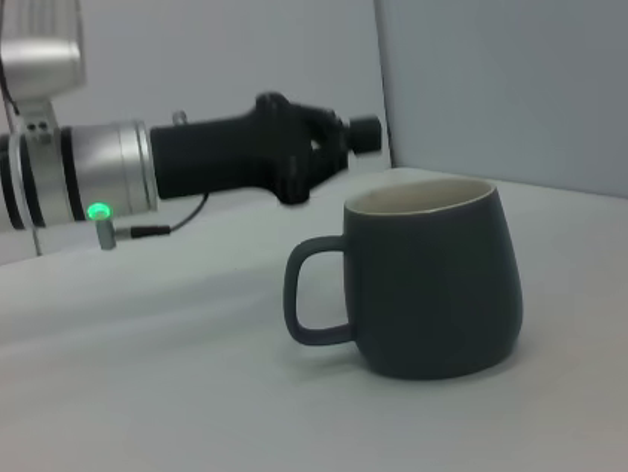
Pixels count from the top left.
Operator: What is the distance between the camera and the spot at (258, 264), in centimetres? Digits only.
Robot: 72.2
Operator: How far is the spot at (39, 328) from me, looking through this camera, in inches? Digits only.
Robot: 25.1
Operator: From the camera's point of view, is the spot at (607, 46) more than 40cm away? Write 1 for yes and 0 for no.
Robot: 1
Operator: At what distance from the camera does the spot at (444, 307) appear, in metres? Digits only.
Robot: 0.456
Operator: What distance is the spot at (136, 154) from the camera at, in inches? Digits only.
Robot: 21.3
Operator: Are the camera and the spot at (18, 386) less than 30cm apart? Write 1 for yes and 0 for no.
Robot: 0
